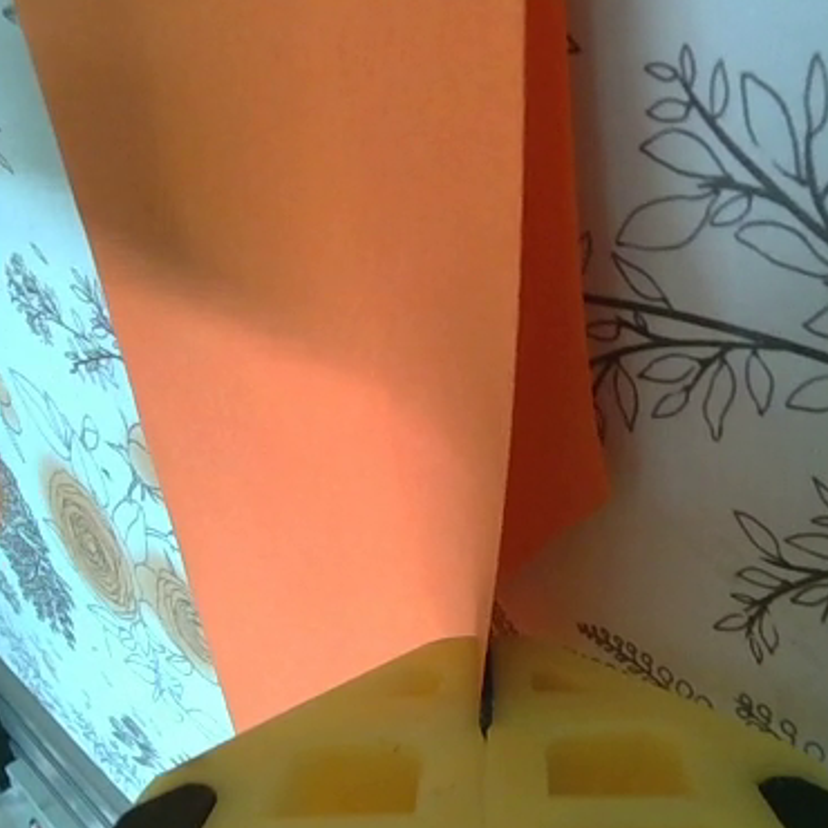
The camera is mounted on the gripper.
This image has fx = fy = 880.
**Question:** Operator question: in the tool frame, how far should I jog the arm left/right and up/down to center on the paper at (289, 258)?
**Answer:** left by 2.3 centimetres and up by 3.7 centimetres

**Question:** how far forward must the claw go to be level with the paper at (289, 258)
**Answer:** approximately 2.9 centimetres

